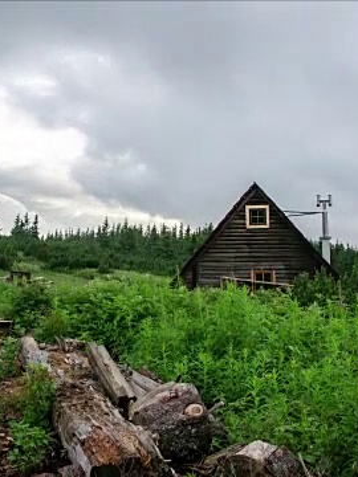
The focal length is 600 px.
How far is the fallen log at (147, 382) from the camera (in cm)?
632.4
